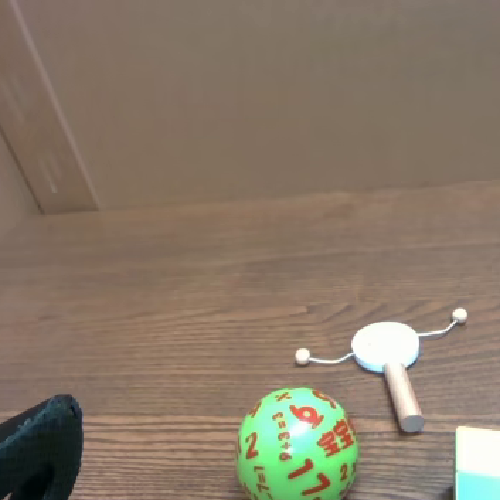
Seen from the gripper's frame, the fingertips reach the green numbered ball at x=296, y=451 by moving 0.6 cm left, 10.6 cm down and 8.4 cm forward.
